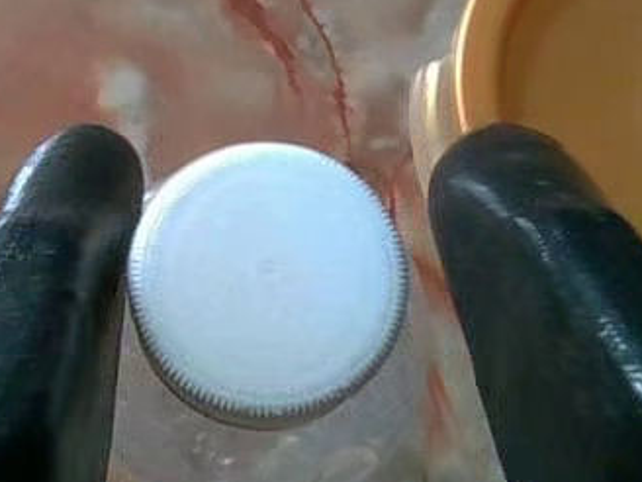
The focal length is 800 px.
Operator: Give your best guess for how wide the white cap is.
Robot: Approx. 3.2cm.
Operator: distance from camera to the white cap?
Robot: Approx. 9.4cm.
